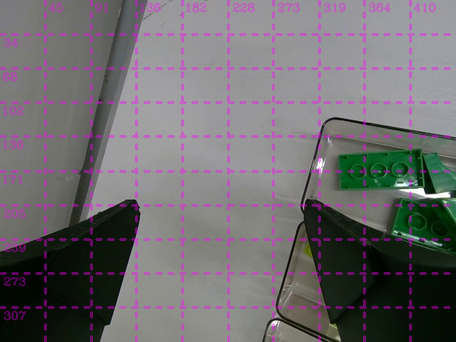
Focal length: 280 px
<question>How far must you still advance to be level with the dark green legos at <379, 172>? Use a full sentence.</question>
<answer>Looking down the gripper's axis, the fingertips are behind the dark green legos at <379, 172> by 0.067 metres.</answer>
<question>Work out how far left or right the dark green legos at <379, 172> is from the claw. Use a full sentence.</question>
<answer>The left/right gap between the gripper fingers and the dark green legos at <379, 172> measures 0.132 metres right.</answer>
